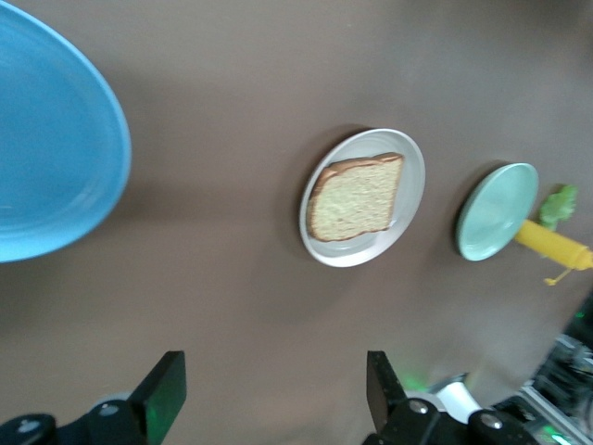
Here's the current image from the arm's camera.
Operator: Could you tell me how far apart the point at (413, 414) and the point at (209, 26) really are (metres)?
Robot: about 0.334 m
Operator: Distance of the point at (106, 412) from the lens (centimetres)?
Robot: about 10.6 cm
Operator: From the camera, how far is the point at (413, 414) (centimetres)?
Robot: about 10.3 cm
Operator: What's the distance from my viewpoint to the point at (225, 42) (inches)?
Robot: about 12.9 in
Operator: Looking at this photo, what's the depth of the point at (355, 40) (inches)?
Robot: about 15.3 in
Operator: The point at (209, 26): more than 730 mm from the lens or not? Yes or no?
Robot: no
